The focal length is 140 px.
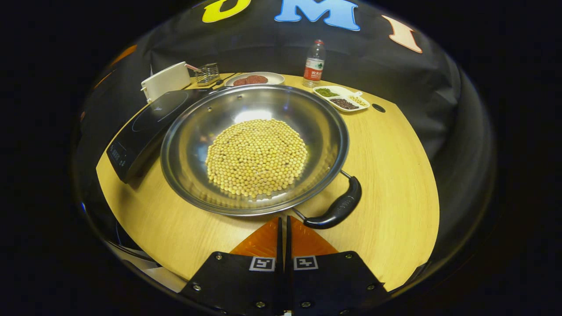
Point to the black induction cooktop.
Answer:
(147, 123)

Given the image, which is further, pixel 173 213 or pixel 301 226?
pixel 173 213

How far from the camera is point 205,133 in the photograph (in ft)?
0.752

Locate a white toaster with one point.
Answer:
(164, 81)

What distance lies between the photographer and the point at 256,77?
1.352 ft

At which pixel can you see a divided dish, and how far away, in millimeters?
[342, 97], 367 millimeters

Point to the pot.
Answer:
(254, 149)

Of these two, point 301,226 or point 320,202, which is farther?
point 320,202

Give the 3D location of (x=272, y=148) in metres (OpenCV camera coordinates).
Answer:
(-0.015, -0.024, 0.227)

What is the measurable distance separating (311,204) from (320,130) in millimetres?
131

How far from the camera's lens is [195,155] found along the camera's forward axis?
20.1 centimetres

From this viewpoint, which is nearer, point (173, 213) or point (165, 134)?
point (173, 213)

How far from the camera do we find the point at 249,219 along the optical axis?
0.166 m

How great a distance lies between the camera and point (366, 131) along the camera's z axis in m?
0.292

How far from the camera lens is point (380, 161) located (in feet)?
0.779

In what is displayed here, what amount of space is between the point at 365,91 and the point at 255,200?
2.039 ft

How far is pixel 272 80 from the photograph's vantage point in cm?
44.2

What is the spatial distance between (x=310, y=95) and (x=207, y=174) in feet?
0.757

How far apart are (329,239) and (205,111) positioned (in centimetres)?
31.7

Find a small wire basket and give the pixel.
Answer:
(207, 73)

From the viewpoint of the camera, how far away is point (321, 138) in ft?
0.690

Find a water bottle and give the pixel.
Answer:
(312, 64)

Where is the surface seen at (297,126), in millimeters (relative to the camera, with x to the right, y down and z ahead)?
(29, -73, 248)
